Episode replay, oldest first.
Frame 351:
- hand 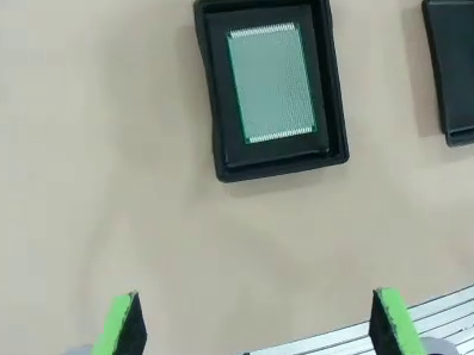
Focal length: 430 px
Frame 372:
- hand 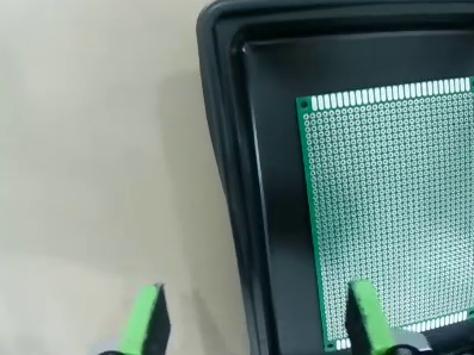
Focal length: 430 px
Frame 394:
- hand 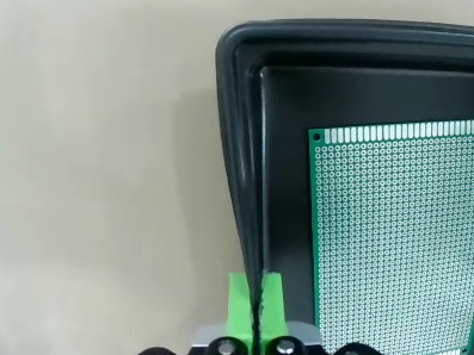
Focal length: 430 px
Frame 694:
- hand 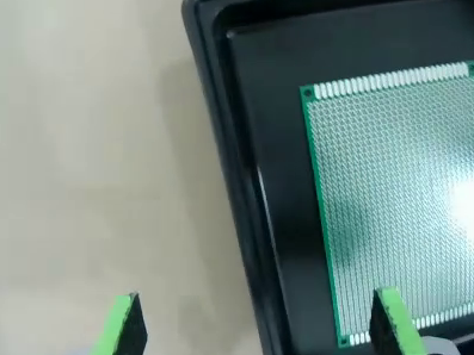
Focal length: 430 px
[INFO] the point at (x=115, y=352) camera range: 11.2 cm
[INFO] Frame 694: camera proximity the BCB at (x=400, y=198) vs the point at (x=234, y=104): the point at (x=234, y=104)
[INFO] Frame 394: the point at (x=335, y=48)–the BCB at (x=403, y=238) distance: 8.6 cm
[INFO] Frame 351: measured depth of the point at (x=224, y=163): 44.1 cm
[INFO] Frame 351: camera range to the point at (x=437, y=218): 49.6 cm
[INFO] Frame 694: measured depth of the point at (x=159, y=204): 17.7 cm
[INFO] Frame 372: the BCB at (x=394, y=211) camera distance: 17.5 cm
